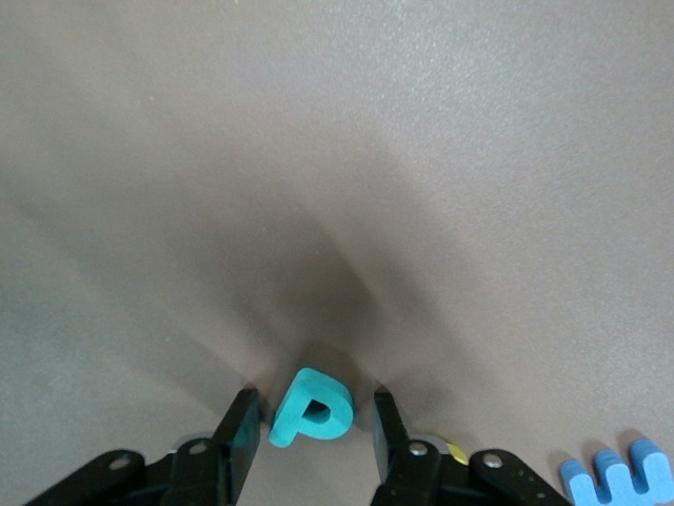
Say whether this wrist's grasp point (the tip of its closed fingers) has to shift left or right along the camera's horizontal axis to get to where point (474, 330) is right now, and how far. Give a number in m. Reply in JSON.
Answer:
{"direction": "right", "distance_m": 0.058}

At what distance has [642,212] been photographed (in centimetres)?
13.1

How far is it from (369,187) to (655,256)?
99mm

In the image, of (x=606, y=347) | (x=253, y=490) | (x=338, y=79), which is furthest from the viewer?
(x=253, y=490)

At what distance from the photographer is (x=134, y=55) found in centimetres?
12.4

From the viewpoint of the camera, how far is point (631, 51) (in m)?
0.119

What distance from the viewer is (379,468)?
0.440ft

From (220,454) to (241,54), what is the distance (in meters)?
0.119

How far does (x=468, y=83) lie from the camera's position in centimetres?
12.3

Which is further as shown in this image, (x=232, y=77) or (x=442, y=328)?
(x=442, y=328)

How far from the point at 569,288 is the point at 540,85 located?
0.067 metres

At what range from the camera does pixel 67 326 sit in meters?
0.150

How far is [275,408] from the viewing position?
0.514 ft

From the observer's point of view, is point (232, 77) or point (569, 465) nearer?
point (232, 77)

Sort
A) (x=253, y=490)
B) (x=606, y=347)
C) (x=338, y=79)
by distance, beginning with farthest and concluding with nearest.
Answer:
(x=253, y=490), (x=606, y=347), (x=338, y=79)

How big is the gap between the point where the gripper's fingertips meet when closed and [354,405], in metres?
0.019

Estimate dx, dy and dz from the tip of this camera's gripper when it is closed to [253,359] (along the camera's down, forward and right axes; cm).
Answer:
(-2.4, -1.3, -2.2)

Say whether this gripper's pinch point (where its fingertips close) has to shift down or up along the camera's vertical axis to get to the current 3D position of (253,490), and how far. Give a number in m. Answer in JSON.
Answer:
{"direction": "down", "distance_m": 0.034}

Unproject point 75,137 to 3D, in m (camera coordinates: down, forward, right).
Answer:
(-0.039, 0.132, -0.086)

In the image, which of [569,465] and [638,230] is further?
[569,465]

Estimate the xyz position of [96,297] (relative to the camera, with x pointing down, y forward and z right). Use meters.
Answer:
(0.015, 0.147, -0.088)

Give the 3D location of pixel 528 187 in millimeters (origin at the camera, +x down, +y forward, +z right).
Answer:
(-23, 131, 60)

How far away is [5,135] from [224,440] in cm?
12.1

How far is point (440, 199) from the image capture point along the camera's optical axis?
133 mm

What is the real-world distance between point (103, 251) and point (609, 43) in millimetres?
174

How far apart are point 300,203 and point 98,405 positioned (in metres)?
0.114

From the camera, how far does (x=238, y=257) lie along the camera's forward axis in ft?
0.463
